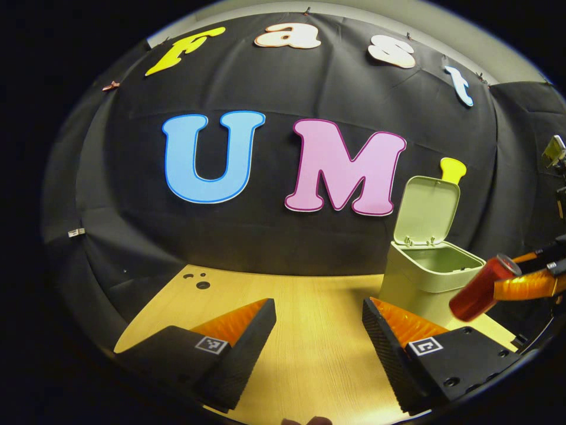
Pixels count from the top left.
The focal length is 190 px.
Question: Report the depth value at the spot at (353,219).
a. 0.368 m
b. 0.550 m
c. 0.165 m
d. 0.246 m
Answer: b.

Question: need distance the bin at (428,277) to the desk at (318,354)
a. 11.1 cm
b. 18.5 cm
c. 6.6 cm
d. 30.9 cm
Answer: d.

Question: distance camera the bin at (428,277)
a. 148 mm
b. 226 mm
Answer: b.

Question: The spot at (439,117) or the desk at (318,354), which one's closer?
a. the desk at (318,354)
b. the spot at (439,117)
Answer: a.

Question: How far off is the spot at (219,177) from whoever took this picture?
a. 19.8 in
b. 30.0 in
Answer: a.

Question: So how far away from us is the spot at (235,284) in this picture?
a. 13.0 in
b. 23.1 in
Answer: b.

